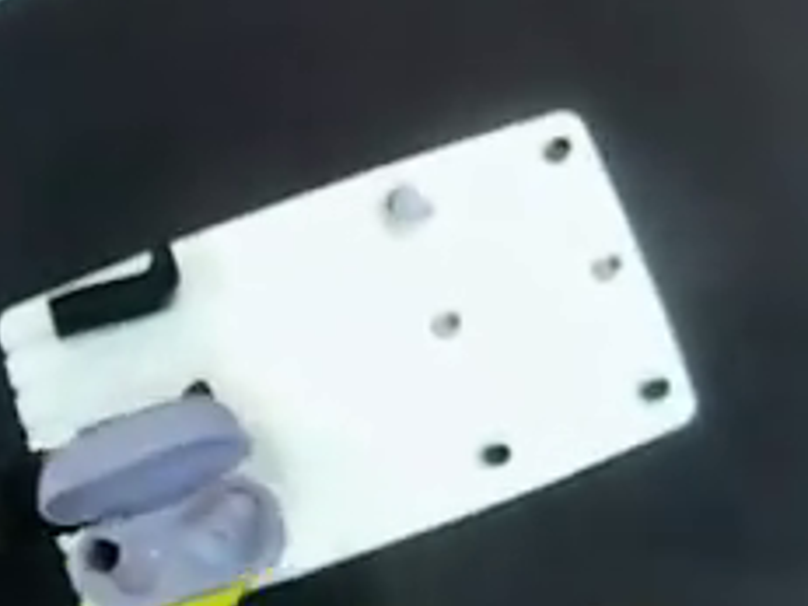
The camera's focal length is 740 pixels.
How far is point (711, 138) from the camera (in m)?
0.337
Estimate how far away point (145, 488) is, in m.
0.148
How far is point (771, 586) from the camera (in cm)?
31.3
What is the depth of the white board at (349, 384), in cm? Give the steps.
Actual size ≈ 15.7 cm
Edge pixels: (285, 205), (405, 538)
Size in the image = √((405 − 285)² + (538 − 205)²) = 354 px
Distance = focal length × actual size / size in the image = 740 × 15.7 / 354 = 32.8 cm
